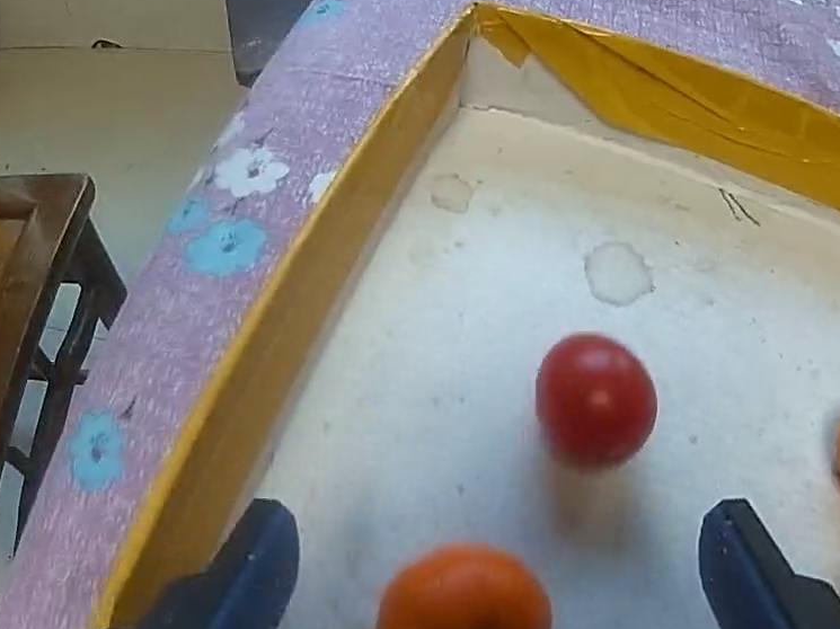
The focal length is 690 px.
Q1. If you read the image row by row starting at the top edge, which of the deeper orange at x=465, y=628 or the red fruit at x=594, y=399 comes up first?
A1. the red fruit

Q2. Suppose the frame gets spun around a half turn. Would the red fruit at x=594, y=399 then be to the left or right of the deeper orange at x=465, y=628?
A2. left

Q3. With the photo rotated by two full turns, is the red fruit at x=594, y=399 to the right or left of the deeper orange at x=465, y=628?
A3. right

